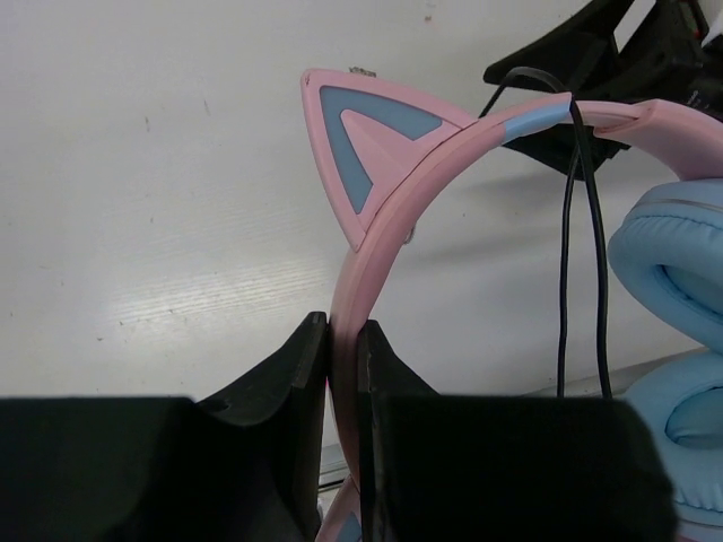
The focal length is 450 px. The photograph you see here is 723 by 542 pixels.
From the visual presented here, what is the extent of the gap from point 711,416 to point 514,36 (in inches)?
18.97

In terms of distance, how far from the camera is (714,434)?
155 mm

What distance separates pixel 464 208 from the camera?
489mm

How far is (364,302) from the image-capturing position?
13.0 cm

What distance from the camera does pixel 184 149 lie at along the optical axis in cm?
46.7

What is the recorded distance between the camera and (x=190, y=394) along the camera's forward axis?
1.474 ft

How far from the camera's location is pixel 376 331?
0.126 m

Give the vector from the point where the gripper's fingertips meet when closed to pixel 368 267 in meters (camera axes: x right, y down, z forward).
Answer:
(0.008, -0.019, -0.022)

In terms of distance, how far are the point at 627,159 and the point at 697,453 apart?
0.449 m

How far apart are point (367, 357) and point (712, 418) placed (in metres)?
0.140

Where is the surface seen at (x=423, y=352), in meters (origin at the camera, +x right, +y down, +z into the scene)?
(0.066, 0.083, 0.474)

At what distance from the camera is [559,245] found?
495 millimetres

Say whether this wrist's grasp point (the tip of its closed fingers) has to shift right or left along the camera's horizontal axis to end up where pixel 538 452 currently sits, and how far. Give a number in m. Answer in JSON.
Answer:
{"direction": "right", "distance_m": 0.018}

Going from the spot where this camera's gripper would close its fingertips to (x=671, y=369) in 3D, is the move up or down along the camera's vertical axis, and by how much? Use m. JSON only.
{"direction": "down", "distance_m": 0.021}

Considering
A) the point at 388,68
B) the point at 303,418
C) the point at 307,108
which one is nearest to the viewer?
the point at 303,418

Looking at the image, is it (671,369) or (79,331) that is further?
(79,331)

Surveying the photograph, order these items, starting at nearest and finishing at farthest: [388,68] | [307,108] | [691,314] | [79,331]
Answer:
[307,108] → [691,314] → [79,331] → [388,68]

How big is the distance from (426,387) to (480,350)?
415mm

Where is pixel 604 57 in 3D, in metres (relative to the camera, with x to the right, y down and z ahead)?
(0.179, -0.160, 0.322)

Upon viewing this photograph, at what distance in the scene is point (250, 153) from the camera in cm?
47.3

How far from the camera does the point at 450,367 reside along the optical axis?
475 millimetres

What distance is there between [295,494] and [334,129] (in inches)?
3.80

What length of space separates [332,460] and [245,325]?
16.6 centimetres

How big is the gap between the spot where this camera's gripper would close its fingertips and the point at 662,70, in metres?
0.238

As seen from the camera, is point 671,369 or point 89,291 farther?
point 89,291

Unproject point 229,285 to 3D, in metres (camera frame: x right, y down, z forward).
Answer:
(-0.137, 0.010, 0.461)
